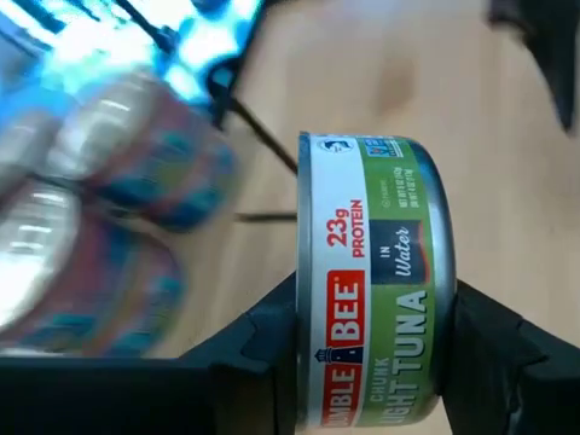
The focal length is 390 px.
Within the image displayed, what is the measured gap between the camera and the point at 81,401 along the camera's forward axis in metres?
0.037

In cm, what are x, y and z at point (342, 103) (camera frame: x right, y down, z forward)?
(6.8, -14.5, 49.5)

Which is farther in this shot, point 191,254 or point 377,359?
point 191,254

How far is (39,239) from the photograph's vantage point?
8.61 inches

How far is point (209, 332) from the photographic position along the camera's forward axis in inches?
16.80

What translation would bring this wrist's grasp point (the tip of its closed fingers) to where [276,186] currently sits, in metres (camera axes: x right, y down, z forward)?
(-0.036, -0.058, 0.377)

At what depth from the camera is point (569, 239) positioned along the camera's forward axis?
0.919ft

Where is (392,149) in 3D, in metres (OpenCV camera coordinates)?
(0.025, -0.017, 0.095)

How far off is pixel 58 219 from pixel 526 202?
335 millimetres

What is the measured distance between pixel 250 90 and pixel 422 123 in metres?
0.304

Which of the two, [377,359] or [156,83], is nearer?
[377,359]

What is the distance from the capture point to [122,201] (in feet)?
0.801

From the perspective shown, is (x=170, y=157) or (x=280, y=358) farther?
(x=170, y=157)

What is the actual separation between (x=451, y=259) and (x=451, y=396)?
30mm

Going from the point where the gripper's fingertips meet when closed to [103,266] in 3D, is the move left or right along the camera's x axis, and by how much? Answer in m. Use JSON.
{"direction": "left", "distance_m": 0.118}

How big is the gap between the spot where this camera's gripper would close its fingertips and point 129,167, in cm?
16.8

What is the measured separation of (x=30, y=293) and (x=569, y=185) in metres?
0.372

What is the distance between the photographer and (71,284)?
0.201 metres

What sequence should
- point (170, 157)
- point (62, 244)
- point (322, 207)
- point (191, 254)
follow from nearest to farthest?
point (322, 207)
point (62, 244)
point (170, 157)
point (191, 254)

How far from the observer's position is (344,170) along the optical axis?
0.089 metres

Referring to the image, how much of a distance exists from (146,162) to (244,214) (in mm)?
262

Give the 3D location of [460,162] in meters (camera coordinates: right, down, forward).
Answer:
(0.166, -0.053, 0.364)

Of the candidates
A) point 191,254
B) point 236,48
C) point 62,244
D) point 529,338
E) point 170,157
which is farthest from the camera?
point 236,48

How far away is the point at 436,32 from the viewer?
0.467 m

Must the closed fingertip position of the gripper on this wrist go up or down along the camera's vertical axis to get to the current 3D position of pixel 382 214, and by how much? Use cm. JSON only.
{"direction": "up", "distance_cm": 2.1}

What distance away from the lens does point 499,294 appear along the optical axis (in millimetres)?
289

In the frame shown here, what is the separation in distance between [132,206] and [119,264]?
0.043 meters
